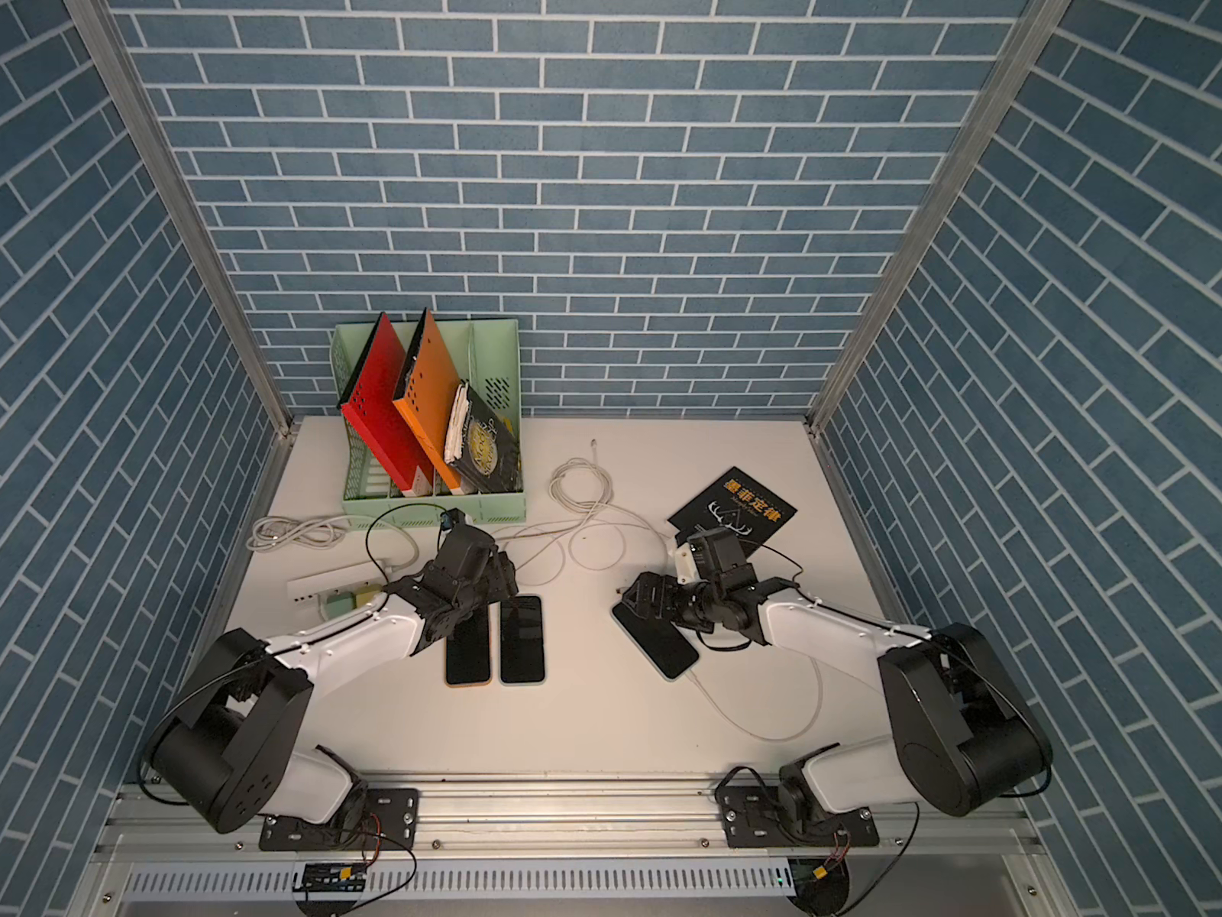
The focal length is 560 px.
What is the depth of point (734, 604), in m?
0.692
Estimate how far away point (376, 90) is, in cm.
78.5
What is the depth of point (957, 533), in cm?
87.2
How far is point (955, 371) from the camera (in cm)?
87.8
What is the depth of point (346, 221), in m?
0.927
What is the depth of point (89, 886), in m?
0.716
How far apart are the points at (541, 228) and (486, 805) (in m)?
0.881
